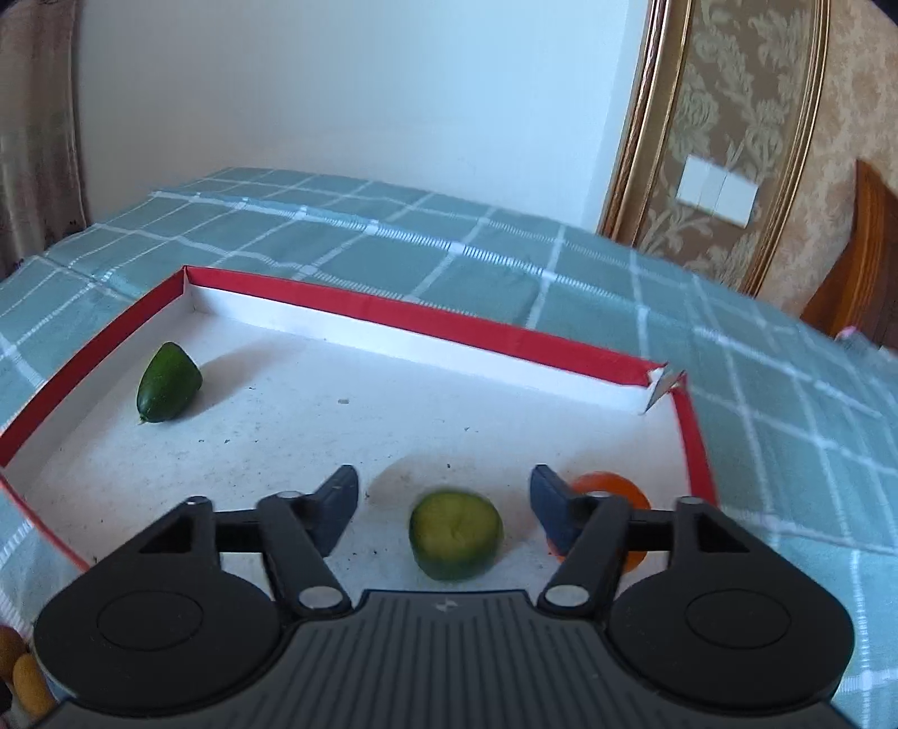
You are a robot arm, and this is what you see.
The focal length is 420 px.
If the small orange at (590, 481) is handed over to where the cucumber stub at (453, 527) sits, which way does it travel in the image, left or right? Return JSON.
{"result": "left"}
With a horizontal ruler's zero at the left edge of the photo, which has the larger reading, the small orange at (590, 481) or the cucumber stub? Return JSON.
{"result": "the small orange"}
